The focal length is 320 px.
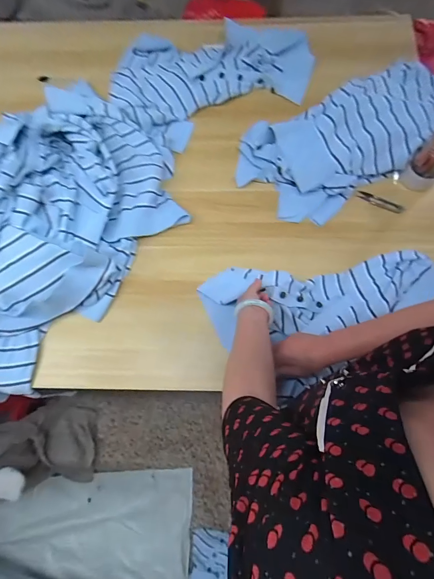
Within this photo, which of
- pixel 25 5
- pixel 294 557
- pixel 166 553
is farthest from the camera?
pixel 25 5

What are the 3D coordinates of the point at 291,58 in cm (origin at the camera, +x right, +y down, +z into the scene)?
(19.2, -59.9, 83.4)

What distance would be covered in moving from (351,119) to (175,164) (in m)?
0.41

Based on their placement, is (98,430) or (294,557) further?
(98,430)

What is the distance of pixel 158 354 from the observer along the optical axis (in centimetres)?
67.0

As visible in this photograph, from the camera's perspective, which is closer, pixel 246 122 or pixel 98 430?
pixel 246 122

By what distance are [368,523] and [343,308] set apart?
0.52 meters

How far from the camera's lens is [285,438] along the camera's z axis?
0.24m

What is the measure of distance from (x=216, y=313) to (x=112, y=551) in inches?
45.16

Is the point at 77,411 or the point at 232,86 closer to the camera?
the point at 232,86

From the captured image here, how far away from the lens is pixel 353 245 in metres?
0.71

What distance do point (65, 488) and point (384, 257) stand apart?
4.559ft

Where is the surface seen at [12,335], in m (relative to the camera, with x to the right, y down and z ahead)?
(-0.420, 0.095, 0.660)

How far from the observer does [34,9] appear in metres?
1.58

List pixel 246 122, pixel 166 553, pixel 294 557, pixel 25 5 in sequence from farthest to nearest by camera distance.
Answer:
pixel 25 5 → pixel 166 553 → pixel 246 122 → pixel 294 557

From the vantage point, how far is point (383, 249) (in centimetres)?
70.9

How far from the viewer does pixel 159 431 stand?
51.80 inches

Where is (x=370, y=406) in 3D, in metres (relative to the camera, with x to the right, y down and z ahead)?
(0.100, 0.077, 0.210)

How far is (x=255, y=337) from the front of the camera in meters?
0.51

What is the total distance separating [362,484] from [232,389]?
0.26 metres

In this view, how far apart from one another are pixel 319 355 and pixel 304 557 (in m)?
0.38

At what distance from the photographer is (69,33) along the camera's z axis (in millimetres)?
891

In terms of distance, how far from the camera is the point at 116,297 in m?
0.70
